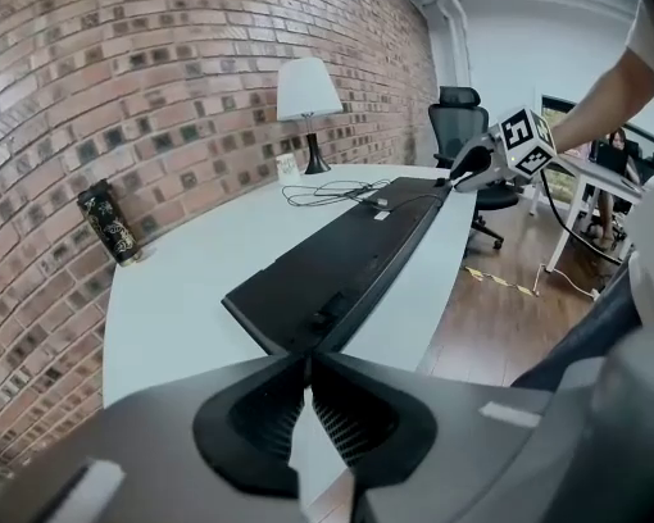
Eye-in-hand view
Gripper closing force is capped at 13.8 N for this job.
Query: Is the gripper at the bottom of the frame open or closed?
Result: It looks slightly open, with a narrow gap between the fingers that meet at the tips.
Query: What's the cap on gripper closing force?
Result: The closing force is capped at 13.8 N.
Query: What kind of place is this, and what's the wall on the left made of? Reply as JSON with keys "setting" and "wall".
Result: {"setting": "office or workspace", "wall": "brick"}
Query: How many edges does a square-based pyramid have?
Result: A square-based pyramid has 8 edges.
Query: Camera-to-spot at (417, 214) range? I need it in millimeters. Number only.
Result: 250
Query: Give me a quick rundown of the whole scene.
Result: A white table stands by a brick wall, with a long black keyboard-like object, a tangle of dark cable, a lamp with a white shade and a dark patterned can or bottle on it. On the right, someone's arm is next to a second gripper carrying a cube with black-and-white markers. Behind that are an office chair, another white desk and a person in the background.
